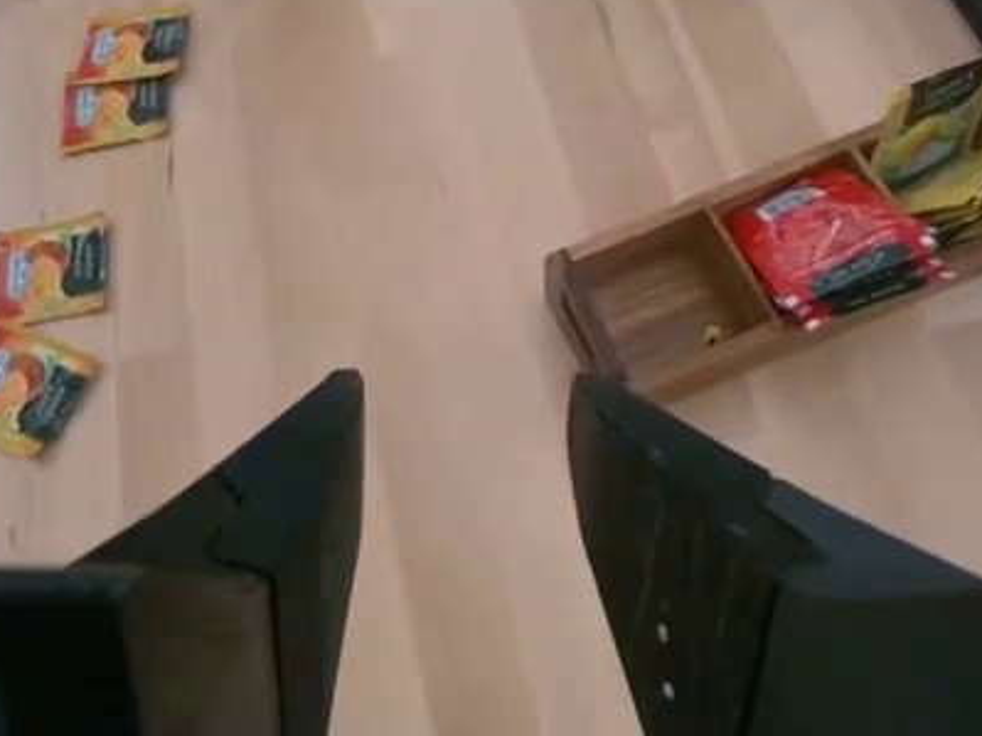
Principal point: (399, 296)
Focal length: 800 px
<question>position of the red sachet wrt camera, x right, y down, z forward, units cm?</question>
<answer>(19.5, -2.0, 35.7)</answer>
